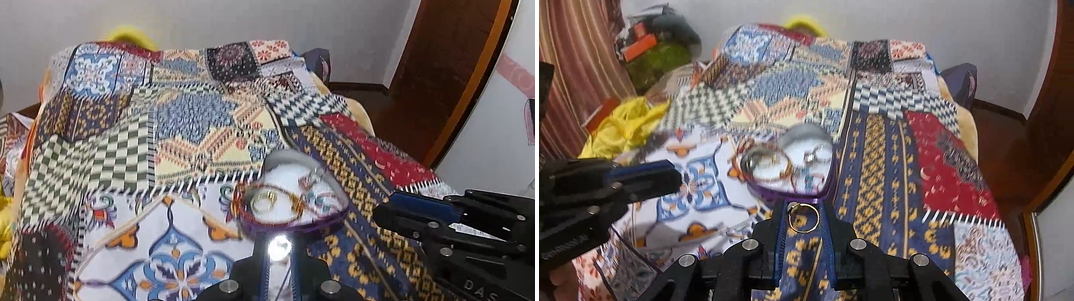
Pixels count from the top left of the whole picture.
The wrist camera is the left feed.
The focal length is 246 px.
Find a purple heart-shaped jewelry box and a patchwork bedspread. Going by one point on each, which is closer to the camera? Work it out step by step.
Purple heart-shaped jewelry box: pixel (323, 225), depth ≈ 21.2 cm
Patchwork bedspread: pixel (169, 143), depth ≈ 27.7 cm
Compare the depths: 21.2 < 27.7
Closer: purple heart-shaped jewelry box
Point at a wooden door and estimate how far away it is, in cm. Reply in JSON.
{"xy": [452, 24], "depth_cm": 121.1}
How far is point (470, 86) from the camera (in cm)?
81.9
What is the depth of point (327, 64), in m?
1.358
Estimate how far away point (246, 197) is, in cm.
22.3
